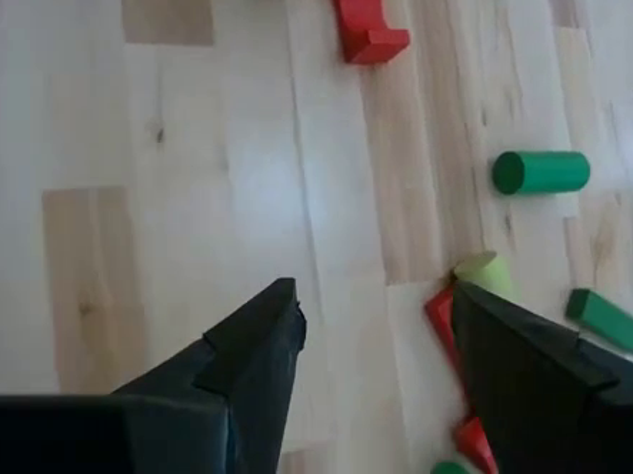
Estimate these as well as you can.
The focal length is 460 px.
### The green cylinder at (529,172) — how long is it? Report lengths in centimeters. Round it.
7 centimeters

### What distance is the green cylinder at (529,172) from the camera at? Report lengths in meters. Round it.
0.30 meters

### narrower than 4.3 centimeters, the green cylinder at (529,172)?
yes

